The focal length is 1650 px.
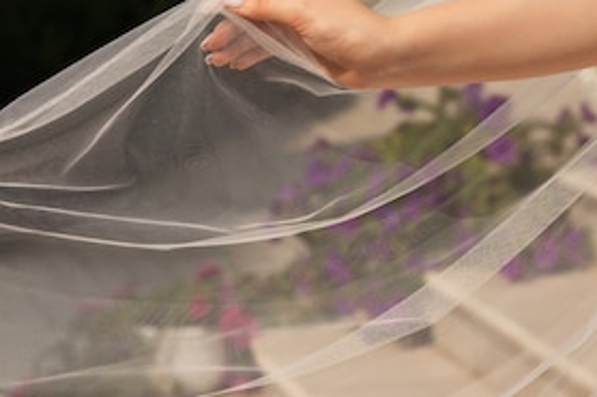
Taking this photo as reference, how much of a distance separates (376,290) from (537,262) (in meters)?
0.25

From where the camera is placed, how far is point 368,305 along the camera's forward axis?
8.14ft

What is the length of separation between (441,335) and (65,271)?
1.83 feet

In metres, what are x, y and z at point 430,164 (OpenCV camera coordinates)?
(0.20, -0.05, 2.46)

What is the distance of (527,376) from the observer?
245 centimetres

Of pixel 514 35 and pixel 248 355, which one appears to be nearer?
pixel 514 35

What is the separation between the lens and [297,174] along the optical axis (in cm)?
240

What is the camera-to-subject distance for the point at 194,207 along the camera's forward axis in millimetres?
2371

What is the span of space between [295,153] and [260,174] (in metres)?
0.06

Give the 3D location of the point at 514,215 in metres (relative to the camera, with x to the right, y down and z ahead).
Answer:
(0.32, 0.03, 2.42)

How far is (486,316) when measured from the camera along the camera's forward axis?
2.41 metres

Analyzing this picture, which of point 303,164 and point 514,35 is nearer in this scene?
point 514,35

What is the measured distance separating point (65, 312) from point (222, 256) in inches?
9.5

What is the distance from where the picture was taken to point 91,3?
954 cm

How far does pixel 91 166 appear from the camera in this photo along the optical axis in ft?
7.62

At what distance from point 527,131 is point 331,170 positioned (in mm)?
326

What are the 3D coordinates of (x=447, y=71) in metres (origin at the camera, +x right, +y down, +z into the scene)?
(0.18, -0.15, 1.99)

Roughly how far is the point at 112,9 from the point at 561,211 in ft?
24.4

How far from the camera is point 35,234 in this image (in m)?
2.36

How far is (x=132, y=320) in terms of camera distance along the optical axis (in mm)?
2430

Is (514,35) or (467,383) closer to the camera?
(514,35)
